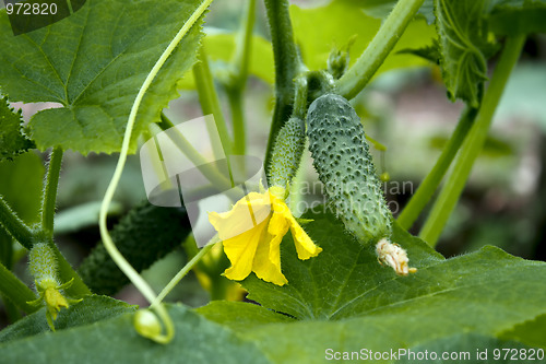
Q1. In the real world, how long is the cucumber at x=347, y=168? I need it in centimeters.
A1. 6.9

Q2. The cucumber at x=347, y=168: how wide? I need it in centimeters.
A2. 2.4

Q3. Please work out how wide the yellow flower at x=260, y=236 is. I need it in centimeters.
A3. 4.8

